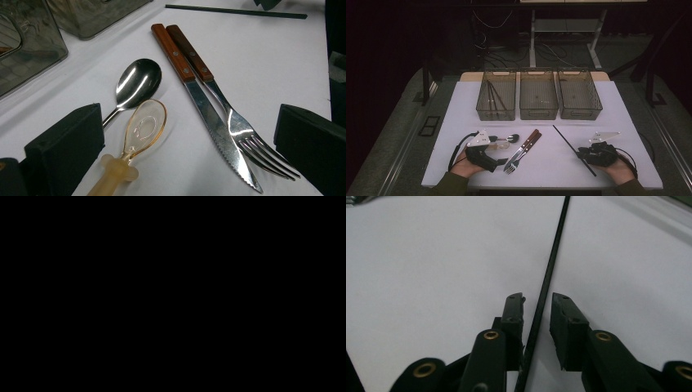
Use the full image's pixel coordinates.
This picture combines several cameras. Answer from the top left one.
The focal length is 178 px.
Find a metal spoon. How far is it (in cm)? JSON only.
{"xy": [136, 83], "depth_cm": 15.8}
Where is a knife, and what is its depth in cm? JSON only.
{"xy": [196, 94], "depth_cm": 16.6}
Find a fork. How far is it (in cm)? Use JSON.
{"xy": [228, 113], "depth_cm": 15.8}
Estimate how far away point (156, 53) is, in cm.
20.5
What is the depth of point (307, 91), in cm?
19.0
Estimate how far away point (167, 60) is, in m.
0.200
